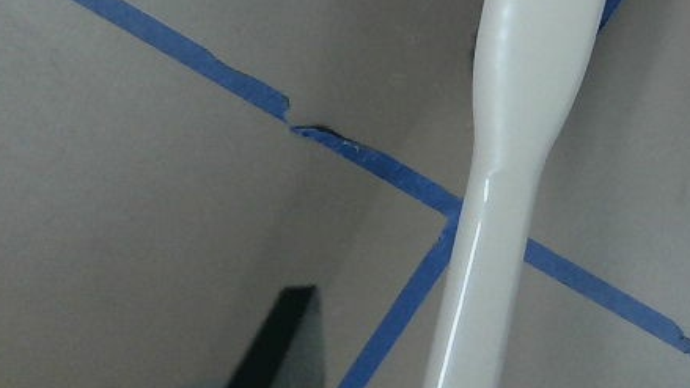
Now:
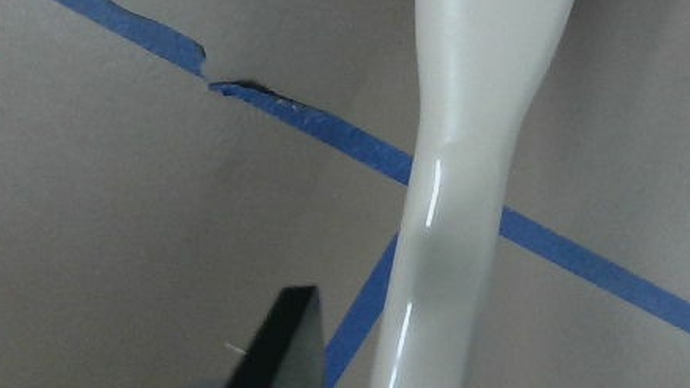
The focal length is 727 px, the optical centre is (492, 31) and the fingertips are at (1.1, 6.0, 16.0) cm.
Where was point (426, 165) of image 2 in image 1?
[477, 187]
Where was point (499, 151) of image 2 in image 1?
[531, 177]
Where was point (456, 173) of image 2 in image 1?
[499, 194]
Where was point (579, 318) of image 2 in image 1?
[570, 323]
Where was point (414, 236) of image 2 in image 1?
[467, 241]
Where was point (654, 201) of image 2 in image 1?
[630, 228]
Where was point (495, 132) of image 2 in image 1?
[529, 162]
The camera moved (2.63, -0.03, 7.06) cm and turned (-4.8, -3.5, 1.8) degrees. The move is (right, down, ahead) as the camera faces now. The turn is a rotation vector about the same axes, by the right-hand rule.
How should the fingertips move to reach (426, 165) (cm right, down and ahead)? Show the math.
Same point in image 1: (477, 187)
Lens distortion: small
With the camera's turn undone = (477, 187) rotated by (4.8, 3.5, -1.8) degrees = (525, 124)
Shift in x = 525 - 426 = 99 px
Pixels from centre = 525 - 492 = 33 px
Depth = (focal length * move right - pixels from centre * move ahead) / shift = (727 * 2.63 - 33 * 7.06) / 99 = (1912.01 - 232.98) / 99 = 1679.03 / 99 = 17.0 cm
Right of the camera = (x - centre x) * depth / focal length = (426 - 492) * 17.0 / 727 = -1.5 cm
Down from the camera = (y - centre y) * depth / focal length = (165 - 31) * 17.0 / 727 = 3.1 cm
Offset = (right, down, depth) - fingertips = (-1.5, 3.1, 17.0) - (1.1, 6.0, 16.0) = (-2.6, -2.9, 1.0) cm
If I closed now, would that point be between the fingertips? no
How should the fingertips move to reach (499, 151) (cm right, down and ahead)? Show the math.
Same point in image 1: (531, 177)
Lens distortion: small
With the camera's turn undone = (531, 177) rotated by (4.8, 3.5, -1.8) degrees = (579, 113)
Shift in x = 579 - 499 = 80 px
Pixels from centre = 579 - 492 = 87 px
Depth = (focal length * move right - pixels from centre * move ahead) / shift = (727 * 2.63 - 87 * 7.06) / 80 = (1912.01 - 614.22) / 80 = 1297.79 / 80 = 16.2 cm
Right of the camera = (x - centre x) * depth / focal length = (499 - 492) * 16.2 / 727 = 0.2 cm
Down from the camera = (y - centre y) * depth / focal length = (151 - 31) * 16.2 / 727 = 2.7 cm
Offset = (right, down, depth) - fingertips = (0.2, 2.7, 16.2) - (1.1, 6.0, 16.0) = (-0.9, -3.3, 0.2) cm
If I closed now, would that point be between the fingertips? no
